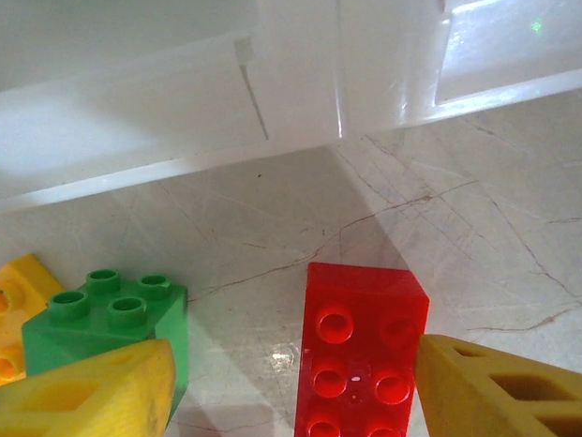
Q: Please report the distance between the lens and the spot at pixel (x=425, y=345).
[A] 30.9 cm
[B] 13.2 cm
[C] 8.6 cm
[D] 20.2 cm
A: [C] 8.6 cm
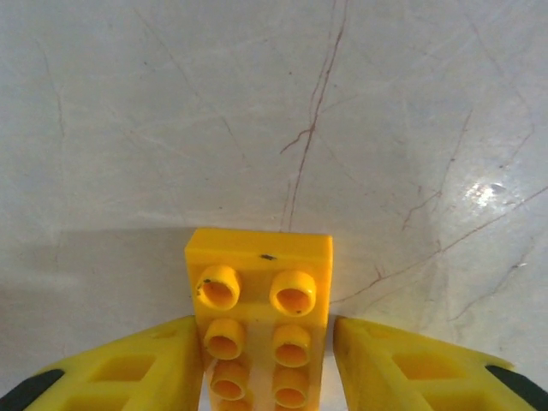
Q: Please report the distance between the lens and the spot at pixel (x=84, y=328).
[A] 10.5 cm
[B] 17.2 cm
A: [A] 10.5 cm
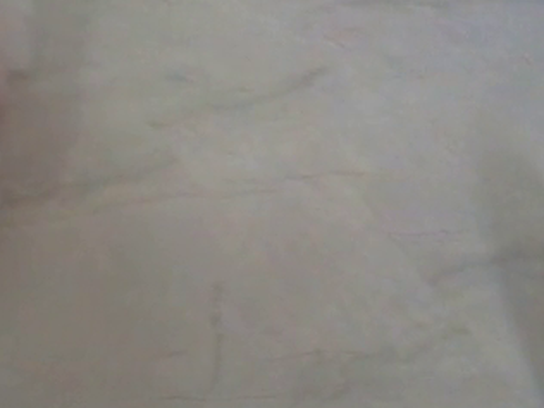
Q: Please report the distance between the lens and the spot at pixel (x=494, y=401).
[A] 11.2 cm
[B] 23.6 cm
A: [B] 23.6 cm
